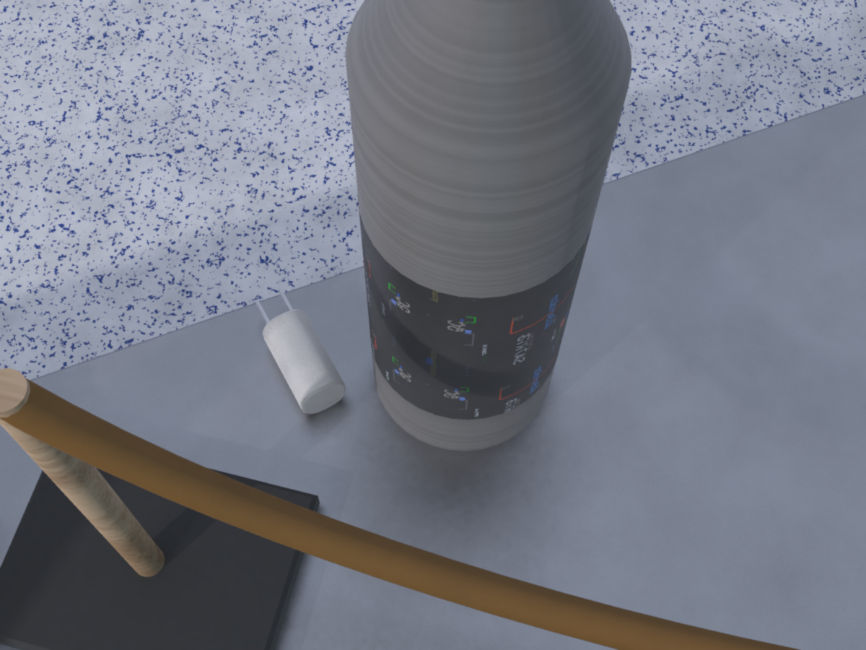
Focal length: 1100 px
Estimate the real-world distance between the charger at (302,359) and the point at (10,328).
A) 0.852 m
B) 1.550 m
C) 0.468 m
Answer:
A
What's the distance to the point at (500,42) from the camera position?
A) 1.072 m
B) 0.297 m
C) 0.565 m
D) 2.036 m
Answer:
B
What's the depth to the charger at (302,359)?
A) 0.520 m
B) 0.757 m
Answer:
A
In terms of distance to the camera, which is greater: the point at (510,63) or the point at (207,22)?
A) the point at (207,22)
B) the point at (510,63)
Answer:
A
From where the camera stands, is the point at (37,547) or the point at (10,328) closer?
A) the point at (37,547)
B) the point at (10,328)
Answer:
A
